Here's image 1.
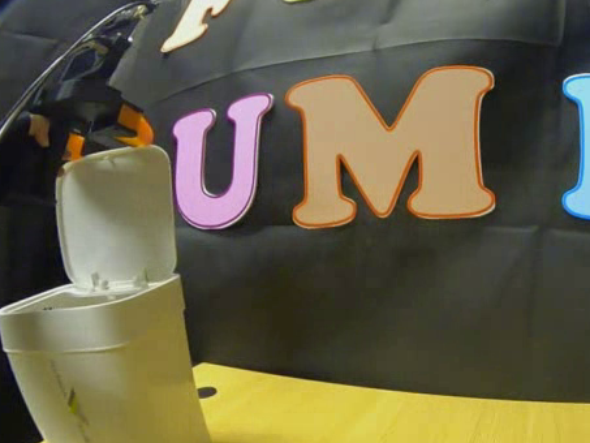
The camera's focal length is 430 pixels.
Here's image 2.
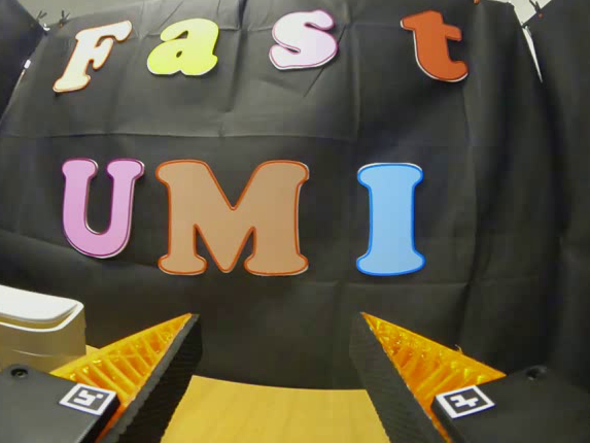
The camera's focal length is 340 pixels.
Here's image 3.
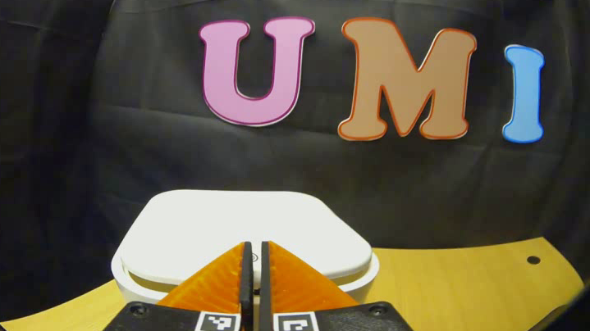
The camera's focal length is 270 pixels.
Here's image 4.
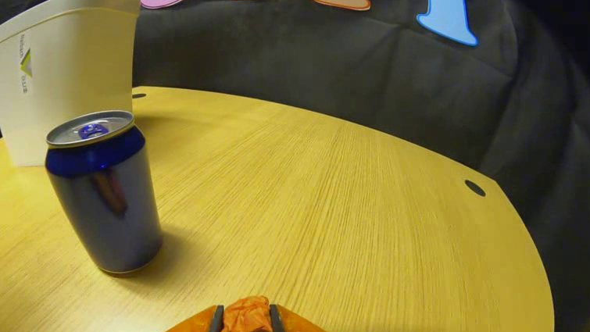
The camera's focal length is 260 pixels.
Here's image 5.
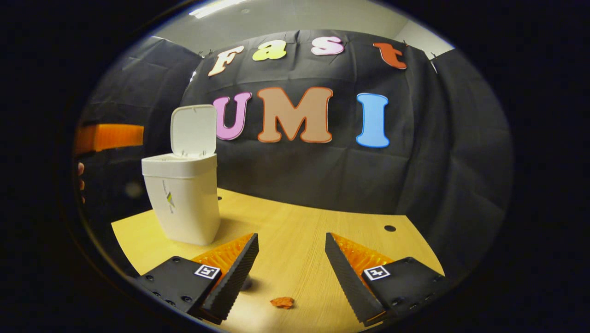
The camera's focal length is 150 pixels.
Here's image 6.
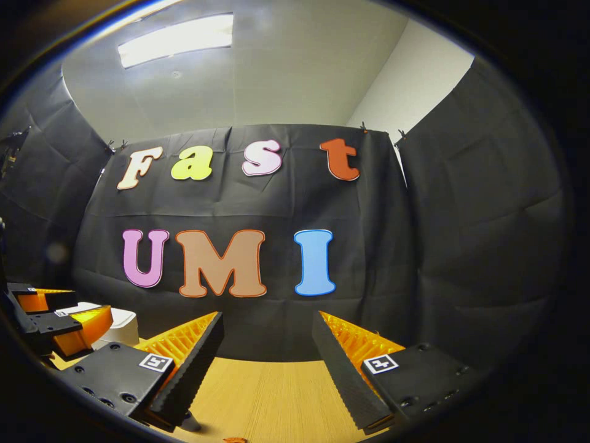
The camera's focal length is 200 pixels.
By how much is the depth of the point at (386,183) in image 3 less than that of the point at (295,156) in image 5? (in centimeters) 9.6
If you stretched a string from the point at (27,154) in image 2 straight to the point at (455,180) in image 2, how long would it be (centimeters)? 125.3
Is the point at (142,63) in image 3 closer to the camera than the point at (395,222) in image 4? no
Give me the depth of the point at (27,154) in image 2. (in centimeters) 82.2
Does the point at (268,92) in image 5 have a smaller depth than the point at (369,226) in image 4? no
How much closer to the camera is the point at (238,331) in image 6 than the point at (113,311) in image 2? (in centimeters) 11.1
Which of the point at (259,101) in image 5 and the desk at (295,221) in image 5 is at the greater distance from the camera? point at (259,101) in image 5
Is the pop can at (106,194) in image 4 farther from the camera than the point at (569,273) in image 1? no
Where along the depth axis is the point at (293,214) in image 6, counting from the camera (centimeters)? 81.5
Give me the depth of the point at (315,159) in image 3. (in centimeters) 61.1
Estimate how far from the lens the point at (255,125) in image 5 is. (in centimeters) 70.7
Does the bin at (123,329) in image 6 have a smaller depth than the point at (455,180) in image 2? yes
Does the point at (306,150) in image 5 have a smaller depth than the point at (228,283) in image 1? yes
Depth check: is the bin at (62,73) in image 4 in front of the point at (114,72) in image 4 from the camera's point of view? yes
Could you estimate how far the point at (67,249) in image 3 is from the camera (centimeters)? 62.5
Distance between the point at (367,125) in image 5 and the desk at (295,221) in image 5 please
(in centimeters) 55.8
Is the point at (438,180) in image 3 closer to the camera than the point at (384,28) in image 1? yes
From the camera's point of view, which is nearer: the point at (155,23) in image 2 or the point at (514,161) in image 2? point at (514,161) in image 2
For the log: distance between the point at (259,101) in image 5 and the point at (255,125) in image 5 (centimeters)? 15.4
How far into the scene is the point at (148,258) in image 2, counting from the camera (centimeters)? 76.2
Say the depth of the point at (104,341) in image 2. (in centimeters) 74.9
